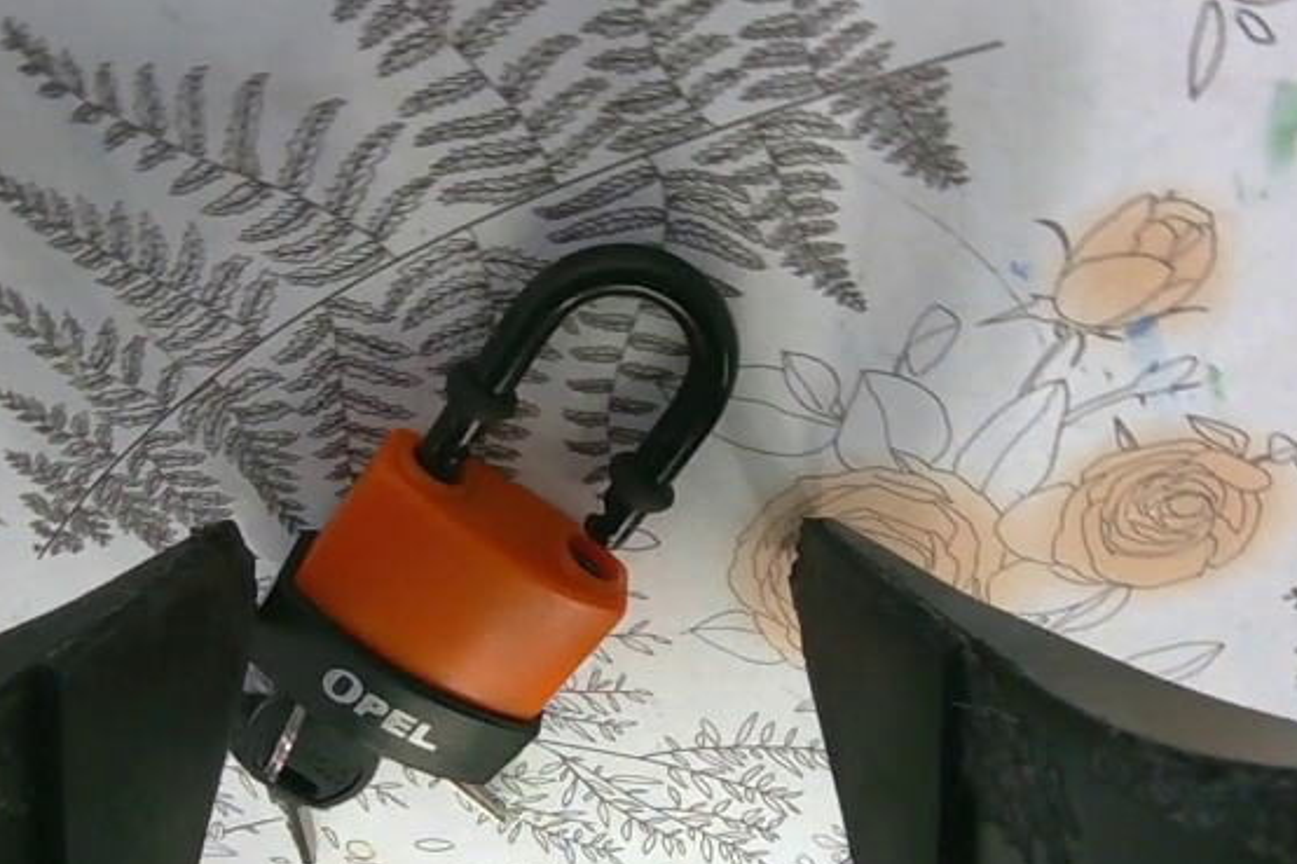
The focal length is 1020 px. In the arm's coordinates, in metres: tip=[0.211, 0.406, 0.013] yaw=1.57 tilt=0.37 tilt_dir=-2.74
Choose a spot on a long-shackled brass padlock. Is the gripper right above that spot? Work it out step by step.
Long-shackled brass padlock: pixel (443, 607)
Spot straight below the gripper: (526, 545)
Error right in the image ≈ -0.009 m
Error up in the image ≈ -0.001 m
Image right, in the arm's axes = (cos(yaw), sin(yaw)) = (cos(1.57), sin(1.57)) = (0.001, 1.000)
Image up, in the arm's axes = (-sin(yaw), cos(yaw)) = (-1.000, 0.001)
Move = error right × image right + error up × image up = -0.009 × (0.001, 1.000) + (-0.001) × (-1.000, 0.001) = (0.001, -0.009) m
New position = tip + move = (0.211, 0.406) + (0.001, -0.009) = (0.212, 0.397) m
Length of the move = √(0.001² + (-0.009)²) = 0.009 m
Lined up (within 0.02 m)? 0.009 < 0.02, so yes
